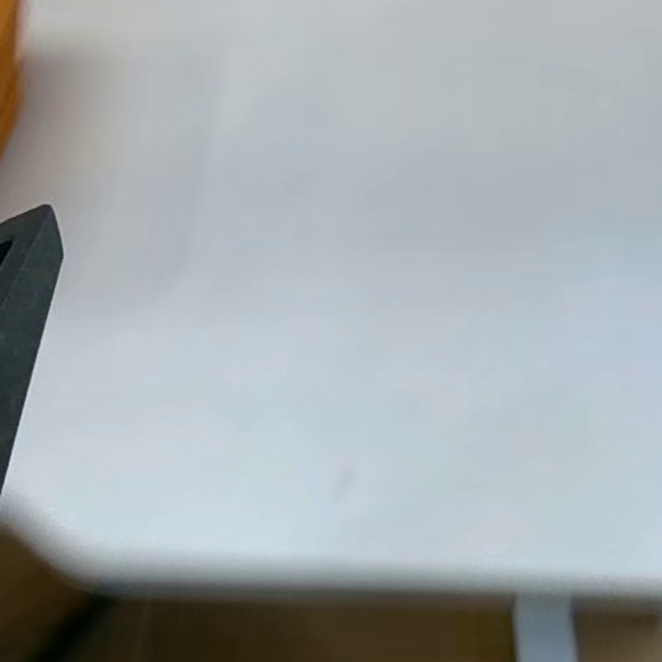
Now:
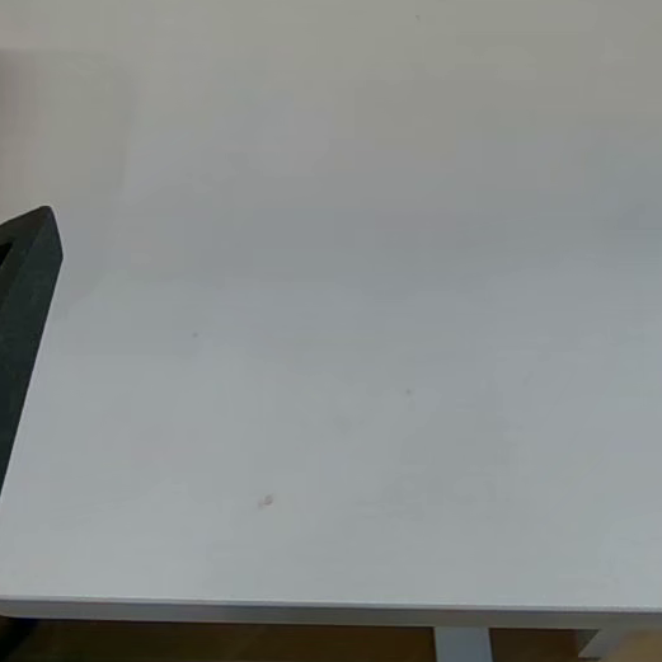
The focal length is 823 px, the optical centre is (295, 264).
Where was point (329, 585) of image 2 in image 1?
[399, 561]
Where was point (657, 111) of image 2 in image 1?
out of view
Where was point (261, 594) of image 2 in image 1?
[336, 569]
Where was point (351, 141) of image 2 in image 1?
[416, 134]
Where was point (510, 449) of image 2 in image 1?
[572, 434]
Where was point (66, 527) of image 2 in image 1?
[157, 507]
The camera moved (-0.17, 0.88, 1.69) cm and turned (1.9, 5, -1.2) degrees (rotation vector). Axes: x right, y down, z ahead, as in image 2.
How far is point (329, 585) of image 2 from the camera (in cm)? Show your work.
Same point in image 1: (399, 561)
Lens distortion: small
Corrected for the turn = (399, 561) rotated by (-1.9, -5, 1.2) degrees = (321, 591)
Disparity in x = 321 - 329 = -8 px, too small to triangulate
Estimated depth: about 24.5 cm
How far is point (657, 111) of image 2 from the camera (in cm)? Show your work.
Same point in image 1: out of view, so can't triangulate
Estimated depth: about 40.7 cm
